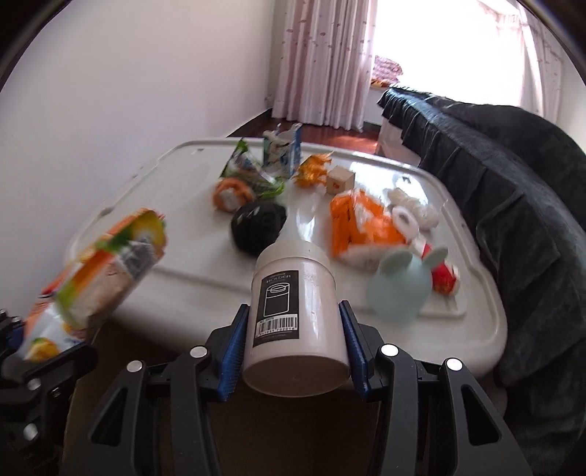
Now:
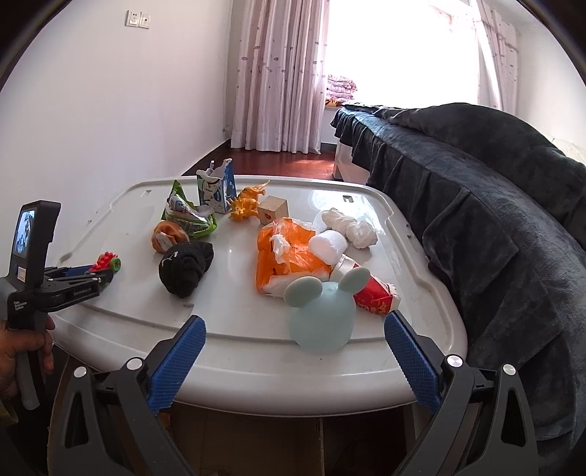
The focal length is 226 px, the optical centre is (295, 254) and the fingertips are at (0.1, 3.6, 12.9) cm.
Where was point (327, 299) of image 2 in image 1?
[412, 272]
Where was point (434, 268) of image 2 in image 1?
[485, 259]
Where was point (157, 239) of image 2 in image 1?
[221, 196]
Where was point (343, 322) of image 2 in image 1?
[422, 295]
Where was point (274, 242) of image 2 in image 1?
[356, 211]
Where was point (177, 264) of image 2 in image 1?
[257, 222]
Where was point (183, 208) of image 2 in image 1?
[251, 167]
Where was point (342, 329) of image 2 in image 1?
[420, 302]
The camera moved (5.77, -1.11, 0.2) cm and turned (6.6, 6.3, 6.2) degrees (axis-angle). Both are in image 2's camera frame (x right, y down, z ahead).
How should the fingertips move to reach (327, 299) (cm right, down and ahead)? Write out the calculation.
In image 1: (412, 272)
Lens distortion: too large to triangulate
Depth by eye ≈ 18.1 cm
Right of the camera = (x - centre x) · depth / focal length = (327 - 295) · 18.1 / 226 = 2.6 cm
Down from the camera = (y - centre y) · depth / focal length = (299 - 254) · 18.1 / 226 = 3.6 cm
Offset = (right, down, depth) - fingertips = (2.6, 3.6, 18.1) - (0.1, 3.6, 12.9) = (2.5, 0.0, 5.2) cm
Between the fingers? no
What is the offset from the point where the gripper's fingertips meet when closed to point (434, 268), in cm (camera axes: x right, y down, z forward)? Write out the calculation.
In image 1: (485, 259)
Lens distortion: too large to triangulate
Depth by eye ≈ 27.4 cm
Right of the camera ≈ 19.6 cm
Down from the camera ≈ 1.9 cm
Offset = (right, down, depth) - fingertips = (19.6, 1.9, 27.4) - (0.1, 3.6, 12.9) = (19.5, -1.7, 14.5) cm
Between the fingers? no
